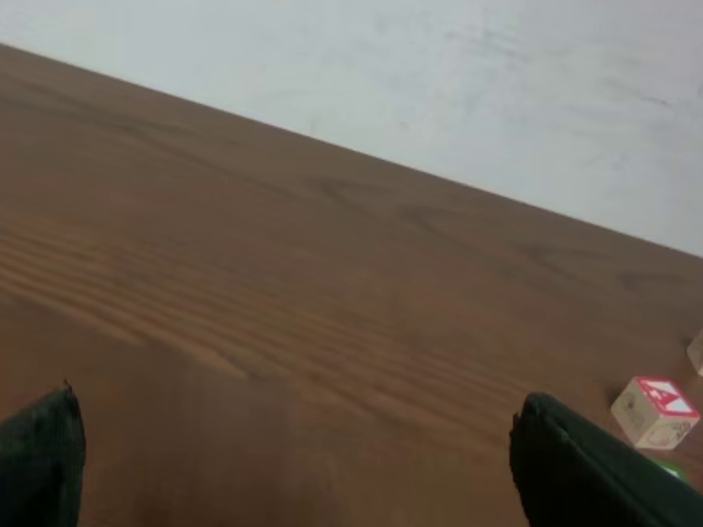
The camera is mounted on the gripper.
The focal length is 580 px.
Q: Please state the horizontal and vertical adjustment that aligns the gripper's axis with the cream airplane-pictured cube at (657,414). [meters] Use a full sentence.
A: Aligning the claw with the cream airplane-pictured cube at (657,414) in the gripper's own frame takes 0.207m to the right and 0.177m down.
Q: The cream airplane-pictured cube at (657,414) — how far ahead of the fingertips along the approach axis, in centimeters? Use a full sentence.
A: The approach-axis offset between the TCP and the cream airplane-pictured cube at (657,414) is 17.8cm.
